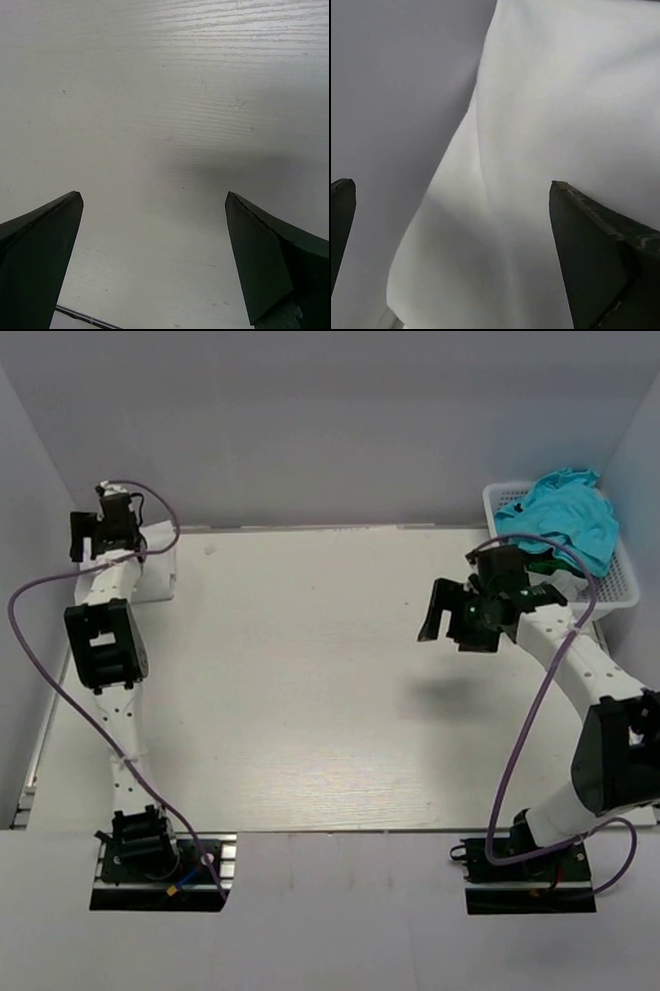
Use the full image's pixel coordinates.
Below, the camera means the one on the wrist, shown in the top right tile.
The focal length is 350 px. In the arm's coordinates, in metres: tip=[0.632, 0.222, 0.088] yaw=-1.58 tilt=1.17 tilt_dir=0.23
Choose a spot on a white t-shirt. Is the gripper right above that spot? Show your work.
White t-shirt: pixel (612, 109)
Where the gripper would land: (506, 198)
Gap right in the picture ≈ 0.062 m
Gap up in the picture ≈ 0.042 m
Picture right, in the arm's axes = (cos(yaw), sin(yaw)) = (cos(-1.58), sin(-1.58)) = (-0.009, -1.000)
Picture up, in the arm's axes = (-sin(yaw), cos(yaw)) = (1.000, -0.009)
Move = gap right × picture right + gap up × picture up = 0.062 × (-0.009, -1.000) + 0.042 × (1.000, -0.009) = (0.041, -0.062) m
Target = tip + move = (0.632, 0.222) + (0.041, -0.062) = (0.673, 0.160) m
Length of the move = √(0.041² + (-0.062)²) = 0.074 m
Lined up (within 0.02 m)? 0.074 ≥ 0.02, so no
